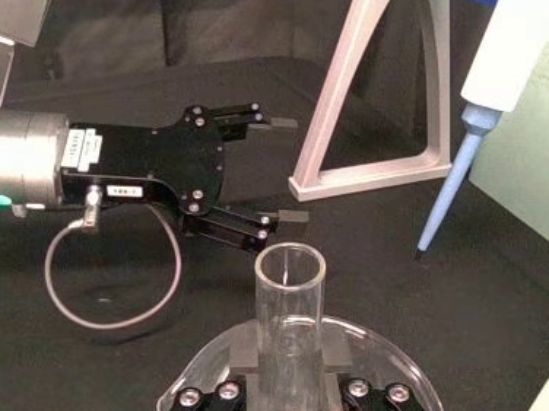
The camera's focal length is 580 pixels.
The depth of the spot at pixel <111, 182> minus the depth of the test tube seen at <291, 298> comes out to 198 mm.
Measured from the camera, the spot at pixel <314, 133> is 501 mm away.
In this image, the depth of the spot at pixel <359, 241> is roughly 485 mm.
Taking depth into account, the test tube seen at <291, 298> and the spot at pixel <380, 305> are 303 mm apart.
The camera is separated from the spot at pixel <354, 175> by 541 mm.
In the real scene, the spot at pixel <210, 327> and the spot at pixel <111, 182> are separated by 123 mm, point to point.
